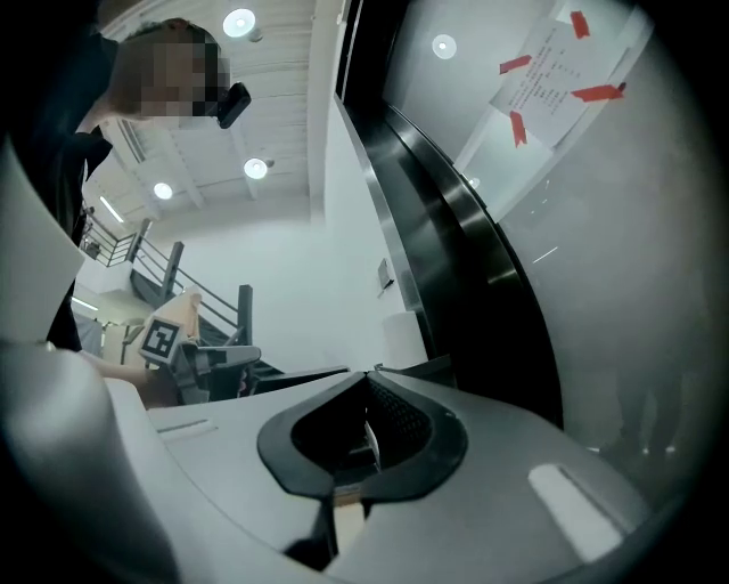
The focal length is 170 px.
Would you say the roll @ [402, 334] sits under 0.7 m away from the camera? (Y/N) Y
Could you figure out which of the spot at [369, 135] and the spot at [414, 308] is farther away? the spot at [369, 135]
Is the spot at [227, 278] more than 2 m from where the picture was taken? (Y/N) Y
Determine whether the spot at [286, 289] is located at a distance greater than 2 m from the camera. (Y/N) Y
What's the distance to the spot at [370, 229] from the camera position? ~0.75 m
